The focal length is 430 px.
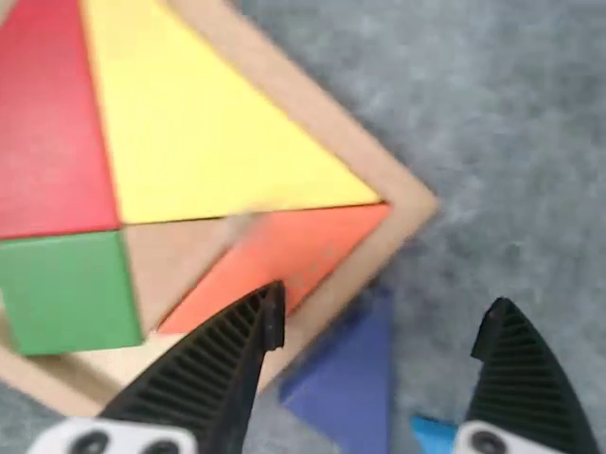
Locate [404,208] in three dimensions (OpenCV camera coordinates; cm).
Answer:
(2.4, -0.5, 11.3)

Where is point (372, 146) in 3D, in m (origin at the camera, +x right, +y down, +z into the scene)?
(0.015, -0.021, 0.108)

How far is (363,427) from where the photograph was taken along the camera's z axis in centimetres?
13.5

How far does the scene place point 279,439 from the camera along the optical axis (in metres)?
0.145

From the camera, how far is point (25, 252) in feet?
0.366

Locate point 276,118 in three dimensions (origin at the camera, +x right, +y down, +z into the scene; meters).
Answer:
(-0.009, -0.027, 0.105)

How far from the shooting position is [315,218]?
0.113 m

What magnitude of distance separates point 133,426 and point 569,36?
0.133 meters

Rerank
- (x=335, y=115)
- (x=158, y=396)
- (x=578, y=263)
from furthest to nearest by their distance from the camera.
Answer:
(x=578, y=263) → (x=335, y=115) → (x=158, y=396)

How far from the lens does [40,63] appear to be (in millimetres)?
99

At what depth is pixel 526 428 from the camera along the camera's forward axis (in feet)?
0.255

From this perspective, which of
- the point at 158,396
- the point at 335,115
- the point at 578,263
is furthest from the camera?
the point at 578,263

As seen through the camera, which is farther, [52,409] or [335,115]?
[52,409]

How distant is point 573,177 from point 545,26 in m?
0.041

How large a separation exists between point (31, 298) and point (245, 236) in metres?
0.060

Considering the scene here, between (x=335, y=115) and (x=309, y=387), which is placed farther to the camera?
(x=309, y=387)

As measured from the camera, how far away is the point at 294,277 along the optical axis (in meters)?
0.118

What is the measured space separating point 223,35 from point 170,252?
5.6 cm

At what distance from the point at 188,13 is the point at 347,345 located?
0.317 ft

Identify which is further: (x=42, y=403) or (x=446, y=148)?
(x=42, y=403)

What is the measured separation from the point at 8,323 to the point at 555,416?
0.443 feet

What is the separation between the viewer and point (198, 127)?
105 millimetres

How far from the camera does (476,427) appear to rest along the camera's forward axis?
2.92 inches
